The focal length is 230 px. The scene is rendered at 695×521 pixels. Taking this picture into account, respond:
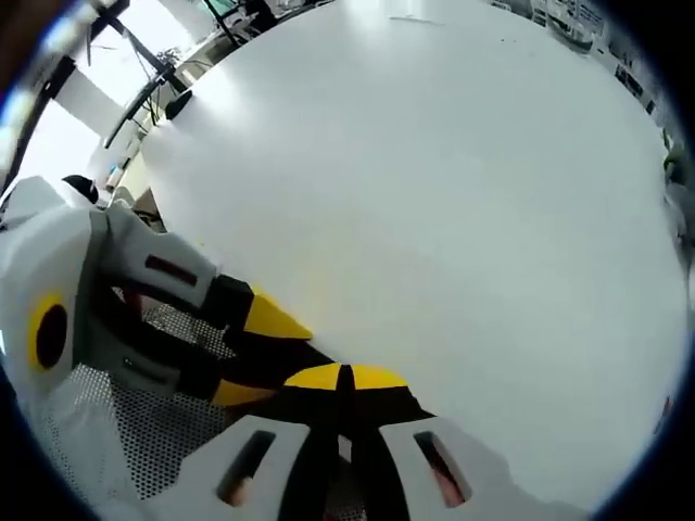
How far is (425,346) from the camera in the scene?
125 millimetres

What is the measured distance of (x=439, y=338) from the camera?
124 millimetres

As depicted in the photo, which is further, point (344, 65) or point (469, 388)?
point (344, 65)

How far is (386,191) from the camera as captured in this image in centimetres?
15.7

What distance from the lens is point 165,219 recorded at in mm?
222

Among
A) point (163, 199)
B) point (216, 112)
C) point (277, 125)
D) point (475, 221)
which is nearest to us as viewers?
point (475, 221)

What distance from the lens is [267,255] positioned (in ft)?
0.544

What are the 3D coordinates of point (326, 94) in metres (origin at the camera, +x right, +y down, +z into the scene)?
(-0.022, -0.185, 0.208)

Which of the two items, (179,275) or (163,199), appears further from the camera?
(163,199)

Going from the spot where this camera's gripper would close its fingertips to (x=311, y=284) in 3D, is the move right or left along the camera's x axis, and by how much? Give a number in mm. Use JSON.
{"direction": "left", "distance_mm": 35}

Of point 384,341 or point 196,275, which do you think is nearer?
point 196,275

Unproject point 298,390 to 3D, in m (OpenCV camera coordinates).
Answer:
(-0.019, 0.051, 0.078)

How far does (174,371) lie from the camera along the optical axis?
0.086 meters

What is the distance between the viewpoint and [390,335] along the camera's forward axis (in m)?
0.131

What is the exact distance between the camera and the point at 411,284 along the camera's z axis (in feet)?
0.448

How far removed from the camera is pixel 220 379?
0.103 meters

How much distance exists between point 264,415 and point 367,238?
0.394 ft

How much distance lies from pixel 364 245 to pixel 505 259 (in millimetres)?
97

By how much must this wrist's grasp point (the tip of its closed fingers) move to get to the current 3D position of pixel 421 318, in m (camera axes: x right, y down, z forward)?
(0.034, -0.020, 0.002)

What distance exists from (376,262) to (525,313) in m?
0.108

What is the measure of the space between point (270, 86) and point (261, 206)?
0.728 feet

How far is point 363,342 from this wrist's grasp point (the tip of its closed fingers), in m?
0.008

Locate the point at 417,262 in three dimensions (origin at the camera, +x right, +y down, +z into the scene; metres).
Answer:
(0.045, 0.001, 0.139)

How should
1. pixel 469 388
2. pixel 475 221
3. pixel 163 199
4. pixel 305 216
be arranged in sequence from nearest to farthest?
pixel 469 388, pixel 475 221, pixel 305 216, pixel 163 199

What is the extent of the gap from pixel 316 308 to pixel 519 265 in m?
0.140

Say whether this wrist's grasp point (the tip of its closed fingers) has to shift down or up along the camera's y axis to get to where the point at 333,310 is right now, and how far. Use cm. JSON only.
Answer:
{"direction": "up", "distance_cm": 2.3}

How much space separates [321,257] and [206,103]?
1.377ft
